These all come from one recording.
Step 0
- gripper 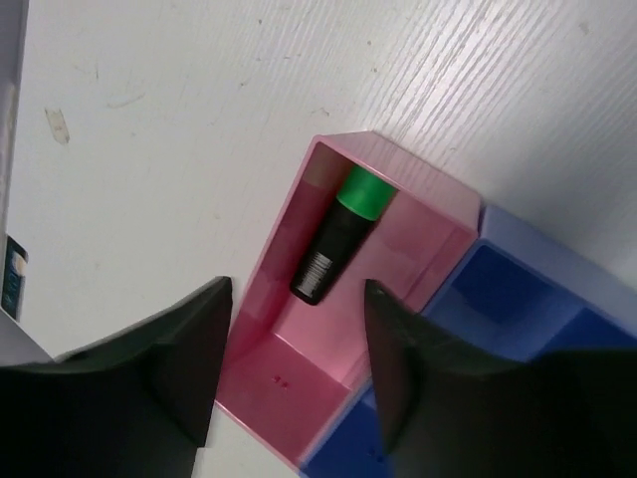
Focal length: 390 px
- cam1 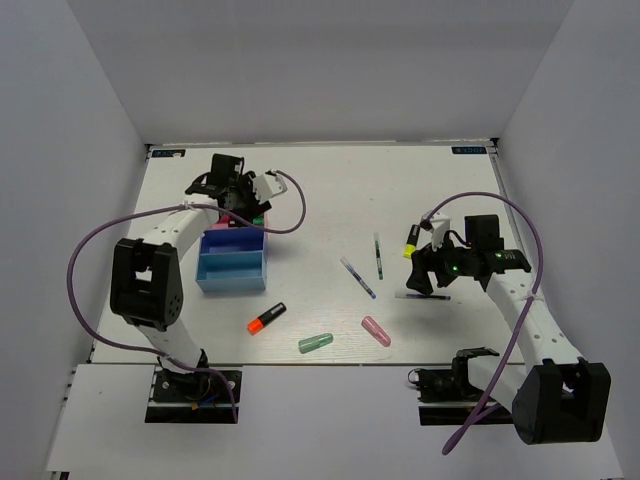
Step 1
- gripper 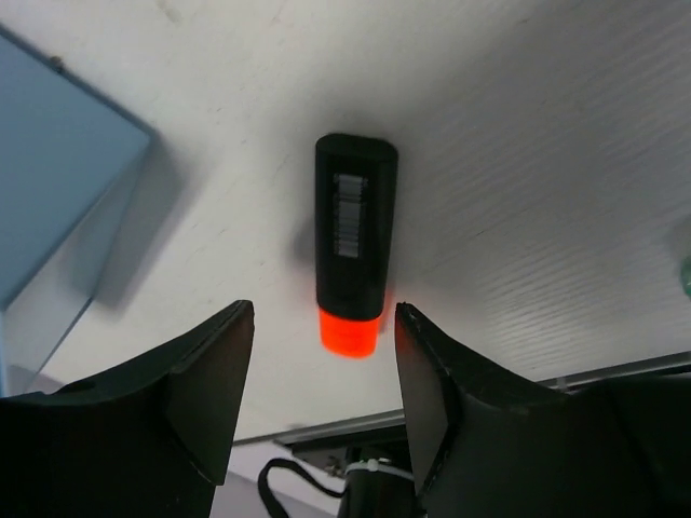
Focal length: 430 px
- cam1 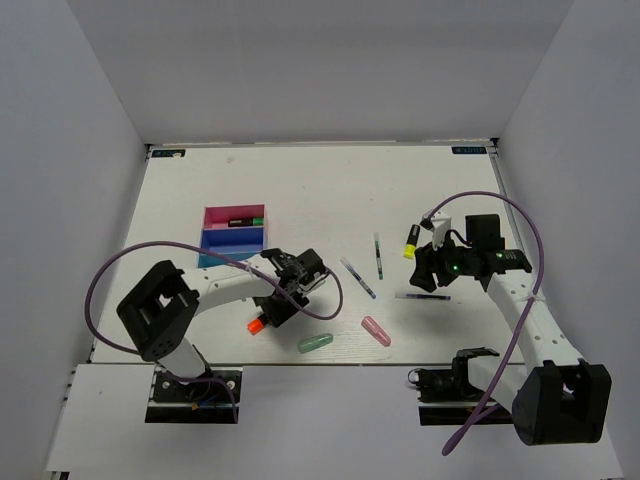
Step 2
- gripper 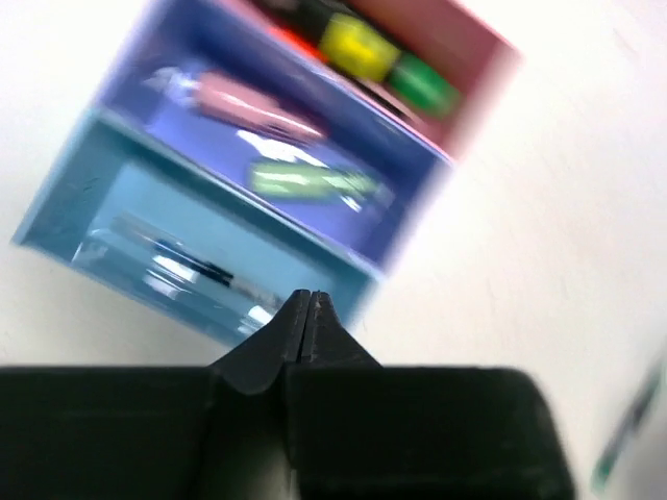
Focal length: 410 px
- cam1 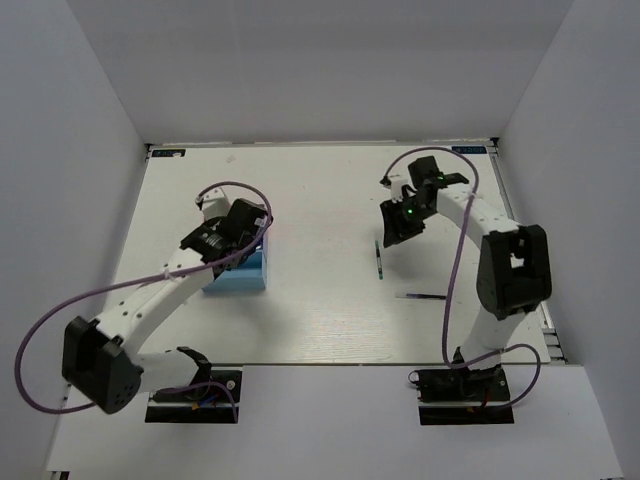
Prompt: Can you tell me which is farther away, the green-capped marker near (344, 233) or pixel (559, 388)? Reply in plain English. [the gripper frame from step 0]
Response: The green-capped marker near (344, 233) is deeper.

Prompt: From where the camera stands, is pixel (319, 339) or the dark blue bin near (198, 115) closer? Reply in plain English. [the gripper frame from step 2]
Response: Pixel (319, 339) is nearer.

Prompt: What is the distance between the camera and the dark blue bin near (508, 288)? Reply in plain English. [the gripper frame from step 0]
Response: About 210 mm.

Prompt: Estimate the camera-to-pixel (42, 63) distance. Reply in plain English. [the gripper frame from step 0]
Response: The camera is 312 mm from pixel (42, 63).

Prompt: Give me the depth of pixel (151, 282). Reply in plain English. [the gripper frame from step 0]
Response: Looks like 333 mm.

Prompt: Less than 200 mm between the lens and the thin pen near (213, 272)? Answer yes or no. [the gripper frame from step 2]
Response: no

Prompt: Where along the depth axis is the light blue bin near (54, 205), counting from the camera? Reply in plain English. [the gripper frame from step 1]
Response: Looks like 113 mm.

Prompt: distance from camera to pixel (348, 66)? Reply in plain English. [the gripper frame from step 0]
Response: It's 214 mm away.

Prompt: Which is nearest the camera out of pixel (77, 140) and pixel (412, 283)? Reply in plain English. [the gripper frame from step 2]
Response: It looks like pixel (77, 140) is nearer.

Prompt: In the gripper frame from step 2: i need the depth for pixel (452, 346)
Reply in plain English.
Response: Pixel (452, 346) sits about 326 mm away.

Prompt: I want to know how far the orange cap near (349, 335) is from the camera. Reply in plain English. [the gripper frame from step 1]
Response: The depth is 178 mm.

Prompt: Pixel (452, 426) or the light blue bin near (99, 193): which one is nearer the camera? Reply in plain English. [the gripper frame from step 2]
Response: Should be pixel (452, 426).

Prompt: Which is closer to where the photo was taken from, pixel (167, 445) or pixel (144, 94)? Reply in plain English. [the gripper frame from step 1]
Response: pixel (167, 445)

